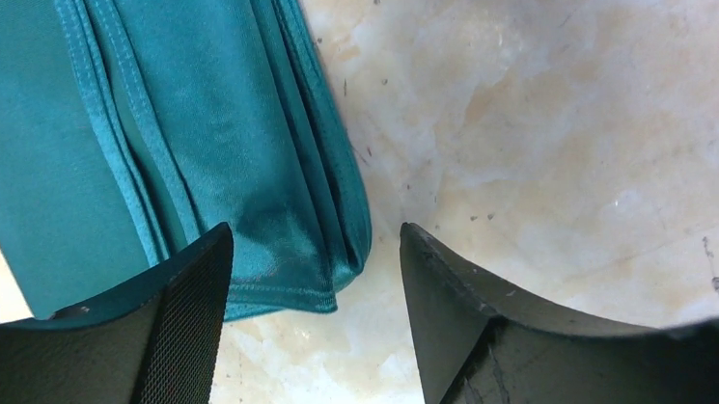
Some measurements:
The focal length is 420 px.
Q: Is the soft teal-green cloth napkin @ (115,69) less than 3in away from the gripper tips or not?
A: No.
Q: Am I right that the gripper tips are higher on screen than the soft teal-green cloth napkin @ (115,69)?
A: No.
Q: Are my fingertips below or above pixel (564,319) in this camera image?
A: Above.
